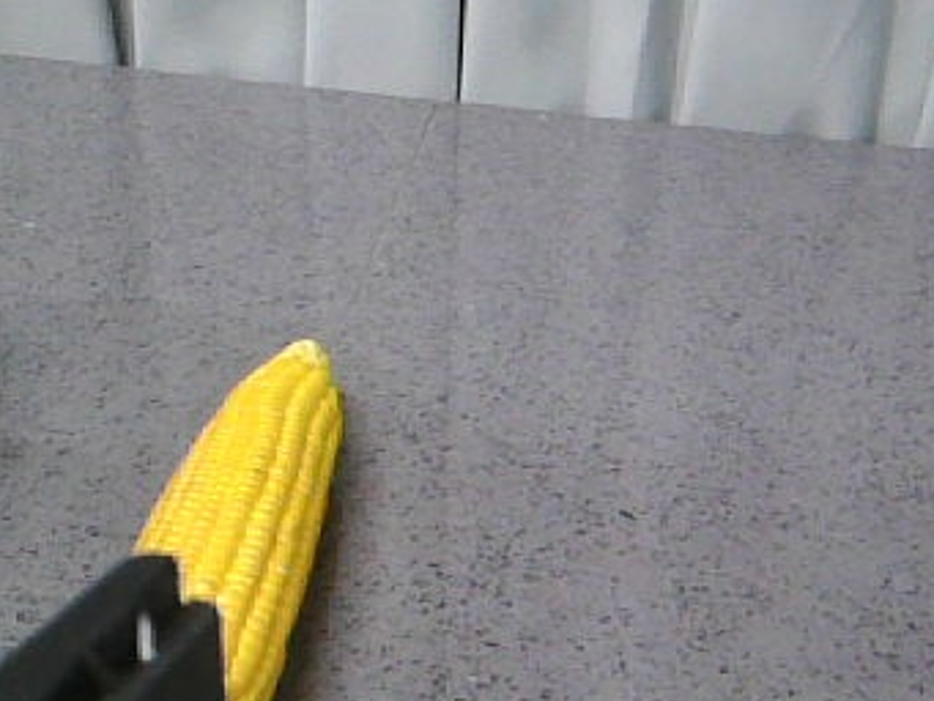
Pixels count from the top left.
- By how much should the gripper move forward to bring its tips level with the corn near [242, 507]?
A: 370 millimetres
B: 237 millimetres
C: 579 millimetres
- B
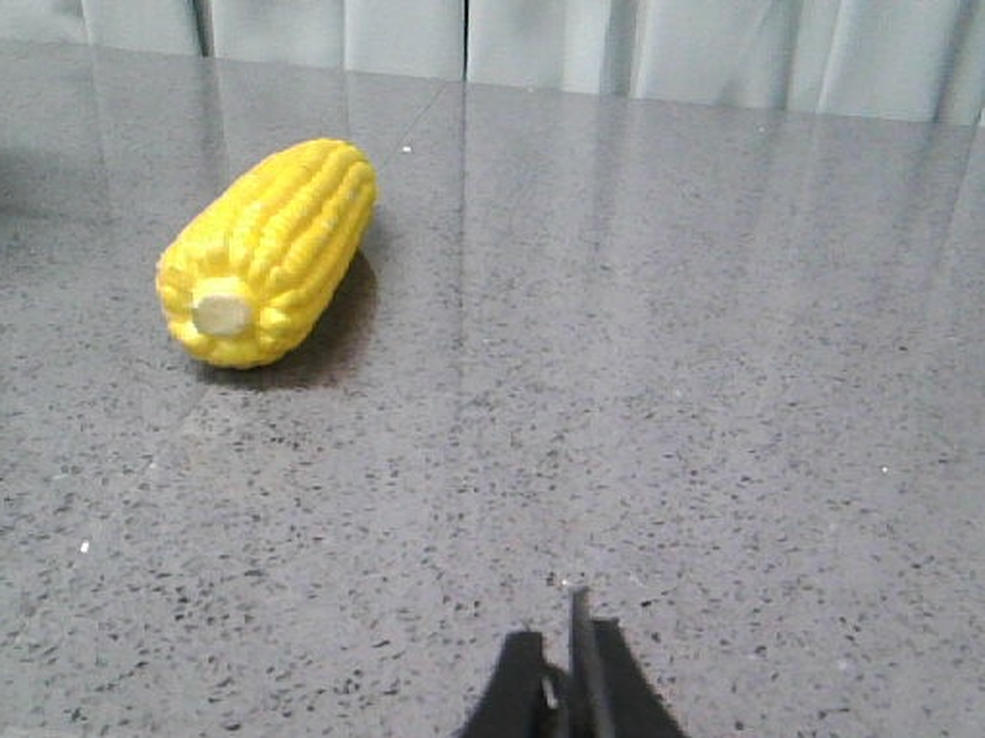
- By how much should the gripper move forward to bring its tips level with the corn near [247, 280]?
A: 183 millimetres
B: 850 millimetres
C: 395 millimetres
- A
